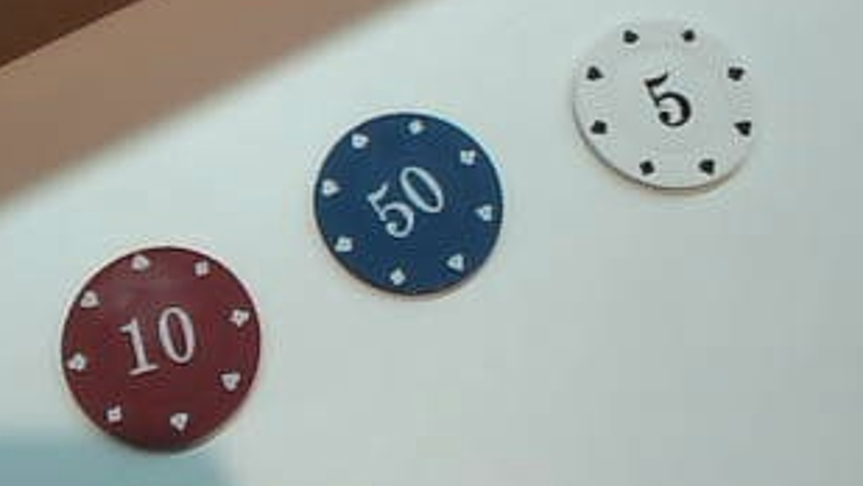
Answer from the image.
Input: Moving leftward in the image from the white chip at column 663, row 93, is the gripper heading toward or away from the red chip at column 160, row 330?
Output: toward
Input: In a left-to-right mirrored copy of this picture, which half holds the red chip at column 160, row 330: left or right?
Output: right
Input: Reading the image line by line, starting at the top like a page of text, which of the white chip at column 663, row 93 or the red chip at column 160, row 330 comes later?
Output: the red chip
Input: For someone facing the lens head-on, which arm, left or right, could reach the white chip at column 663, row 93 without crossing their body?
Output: left
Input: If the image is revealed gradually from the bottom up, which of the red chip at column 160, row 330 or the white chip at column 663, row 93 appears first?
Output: the red chip
